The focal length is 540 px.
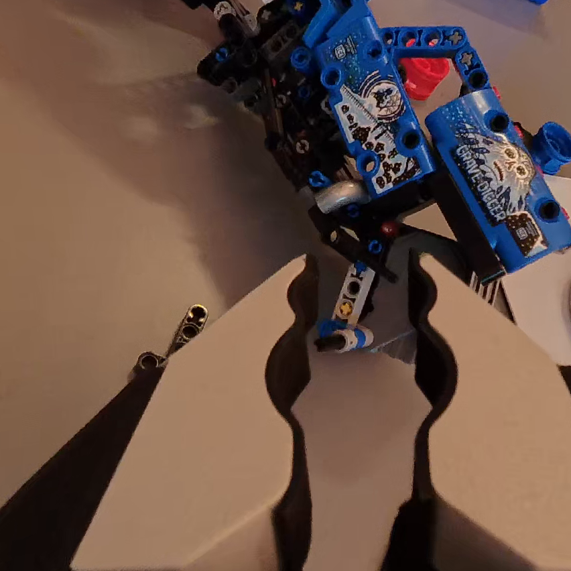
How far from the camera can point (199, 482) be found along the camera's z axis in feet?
0.243

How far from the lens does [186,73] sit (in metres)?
0.265

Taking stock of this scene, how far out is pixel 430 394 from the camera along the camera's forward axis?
0.107 metres

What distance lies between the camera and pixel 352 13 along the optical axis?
18.1 centimetres

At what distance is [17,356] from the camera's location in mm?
185

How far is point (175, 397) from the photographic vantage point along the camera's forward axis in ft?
0.293

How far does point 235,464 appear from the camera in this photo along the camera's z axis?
7.6 cm
